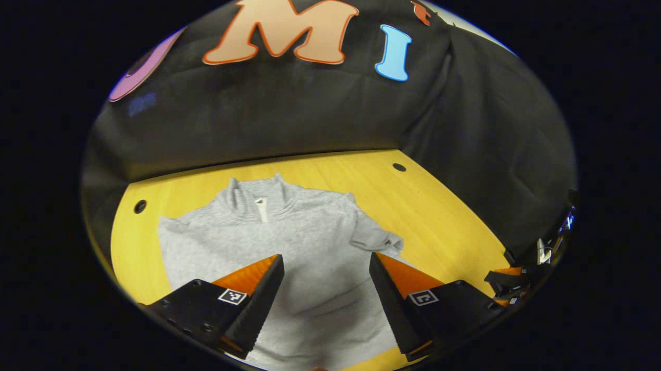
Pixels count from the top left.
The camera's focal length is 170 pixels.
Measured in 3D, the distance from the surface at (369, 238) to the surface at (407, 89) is 530mm.
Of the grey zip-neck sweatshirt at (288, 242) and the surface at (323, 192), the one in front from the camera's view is the grey zip-neck sweatshirt at (288, 242).
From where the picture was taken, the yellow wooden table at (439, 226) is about 345mm away.
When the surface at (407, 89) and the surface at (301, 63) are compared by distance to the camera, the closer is the surface at (301, 63).
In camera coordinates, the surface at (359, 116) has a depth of 437mm.
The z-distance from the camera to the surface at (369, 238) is 259mm.
